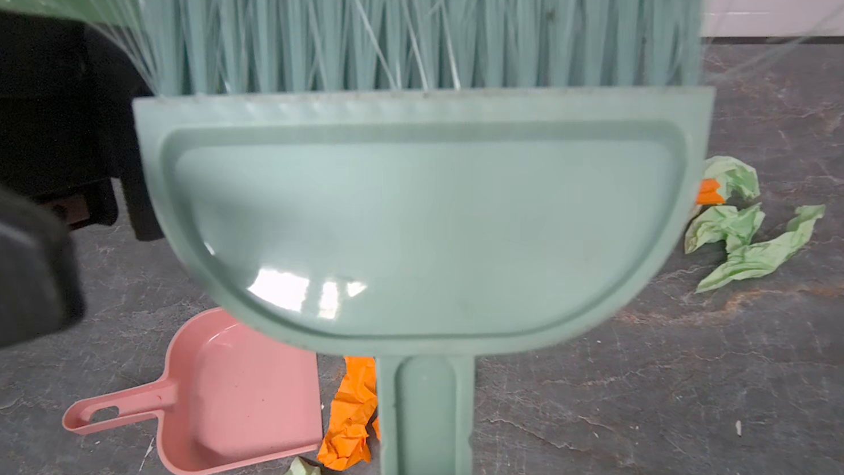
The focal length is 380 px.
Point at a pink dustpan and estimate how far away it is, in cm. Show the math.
Location: (233, 398)
Edges: (176, 332), (208, 473)
Size in the image = √((208 - 176)² + (473 - 332)²) = 145 px
True size ≈ 12.2 cm
Depth = focal length · true size / size in the image = 380 · 12.2 / 145 = 32.0 cm
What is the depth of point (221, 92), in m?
0.08
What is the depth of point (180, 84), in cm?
7.9
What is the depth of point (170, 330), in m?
0.40
